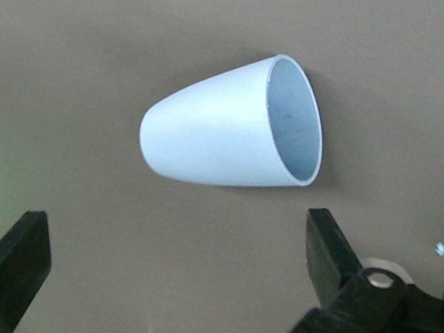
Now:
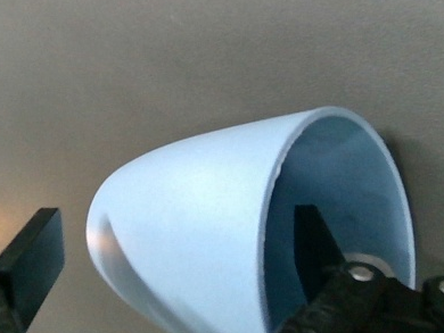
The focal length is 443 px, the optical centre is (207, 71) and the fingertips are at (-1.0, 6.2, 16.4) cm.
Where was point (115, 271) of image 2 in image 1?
[172, 169]
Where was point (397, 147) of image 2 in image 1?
[311, 77]
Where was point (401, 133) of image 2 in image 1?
[313, 69]
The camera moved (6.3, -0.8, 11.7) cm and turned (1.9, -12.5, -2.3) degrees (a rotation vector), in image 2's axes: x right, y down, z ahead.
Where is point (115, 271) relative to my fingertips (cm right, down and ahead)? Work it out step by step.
Match in image 1: (172, 169)
Lens distortion: small
Without the rotation = (172, 169) rotated by (-1.9, 12.5, 2.3) degrees = (265, 186)
Shift in x = 265 - 115 = 150 px
Pixels from centre = 265 - 207 = 58 px
Depth = (focal length * move right - pixels from centre * move ahead) / shift = (443 * 6.3 - 58 * 11.7) / 150 = (2790.9 - 678.6) / 150 = 2112.3 / 150 = 14.1 cm
Right of the camera = (x - centre x) * depth / focal length = (115 - 207) * 14.1 / 443 = -2.9 cm
Down from the camera = (y - centre y) * depth / focal length = (271 - 71) * 14.1 / 443 = 6.4 cm
Offset = (right, down, depth) - fingertips = (-2.9, 6.4, 14.1) - (-1.0, 6.2, 16.4) = (-1.9, 0.2, -2.3) cm
Between the fingers? yes
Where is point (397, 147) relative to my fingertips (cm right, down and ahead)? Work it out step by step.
Match in image 1: (311, 77)
Lens distortion: small
Without the rotation = (311, 77) rotated by (-1.9, 12.5, 2.3) degrees = (420, 99)
Shift in y = 99 - 147 = -48 px
Pixels from centre = 99 - 71 = 28 px
Depth = (focal length * move down - pixels from centre * move ahead) / shift = (443 * (-0.8) - 28 * 11.7) / (-48) = (-354.4 - 327.6) / (-48) = -682 / (-48) = 14.2 cm
Right of the camera = (x - centre x) * depth / focal length = (397 - 207) * 14.2 / 443 = 6.1 cm
Down from the camera = (y - centre y) * depth / focal length = (147 - 71) * 14.2 / 443 = 2.4 cm
Offset = (right, down, depth) - fingertips = (6.1, 2.4, 14.2) - (-1.0, 6.2, 16.4) = (7.1, -3.8, -2.2) cm
Between the fingers? no
